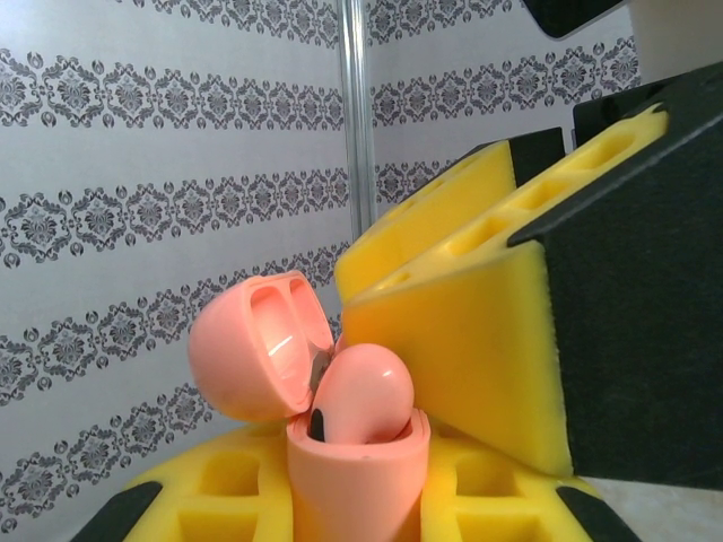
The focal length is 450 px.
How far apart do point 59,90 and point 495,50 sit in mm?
558

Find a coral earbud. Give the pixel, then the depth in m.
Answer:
(364, 390), 0.064 m

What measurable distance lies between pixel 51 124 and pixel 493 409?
1.768 ft

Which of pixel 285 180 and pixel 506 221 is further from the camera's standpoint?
pixel 285 180

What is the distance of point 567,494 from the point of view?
6.1 centimetres

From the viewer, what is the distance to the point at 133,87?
51.2cm

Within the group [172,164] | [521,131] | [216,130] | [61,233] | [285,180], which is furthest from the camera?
[285,180]

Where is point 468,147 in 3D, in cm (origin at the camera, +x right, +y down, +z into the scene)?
(18.0, -20.1, 69.8)

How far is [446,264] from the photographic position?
0.223ft

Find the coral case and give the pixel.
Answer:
(359, 486)

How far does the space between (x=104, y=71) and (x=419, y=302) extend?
55.6 cm

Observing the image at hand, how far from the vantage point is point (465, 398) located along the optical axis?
0.07 m

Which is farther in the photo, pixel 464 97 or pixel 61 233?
pixel 464 97

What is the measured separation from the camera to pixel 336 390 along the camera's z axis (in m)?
0.07

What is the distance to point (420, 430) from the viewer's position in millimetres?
65

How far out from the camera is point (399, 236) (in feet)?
0.41

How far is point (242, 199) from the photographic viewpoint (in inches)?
25.42

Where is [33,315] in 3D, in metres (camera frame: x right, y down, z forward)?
(-0.331, 0.042, 0.454)

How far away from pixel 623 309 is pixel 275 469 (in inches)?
2.08
